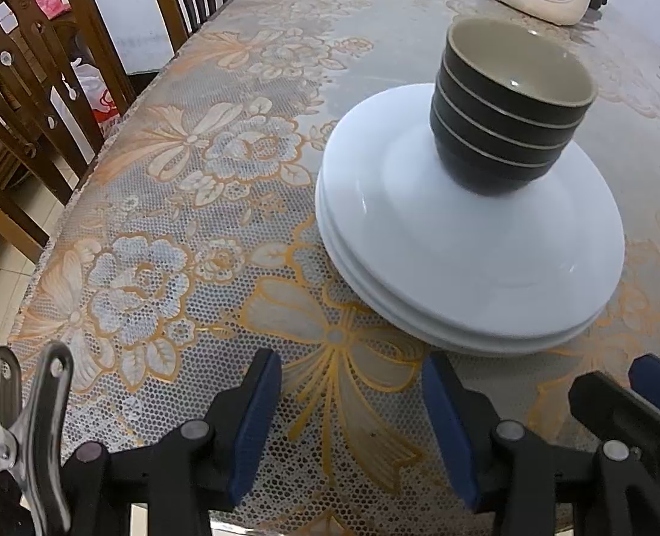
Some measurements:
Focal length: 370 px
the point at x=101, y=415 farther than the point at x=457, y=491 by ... 51 mm
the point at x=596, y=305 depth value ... 118 mm
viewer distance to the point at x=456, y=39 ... 110 mm
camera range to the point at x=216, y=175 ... 189 mm
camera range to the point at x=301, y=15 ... 304 mm
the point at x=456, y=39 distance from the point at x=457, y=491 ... 143 mm
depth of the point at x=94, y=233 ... 171 mm
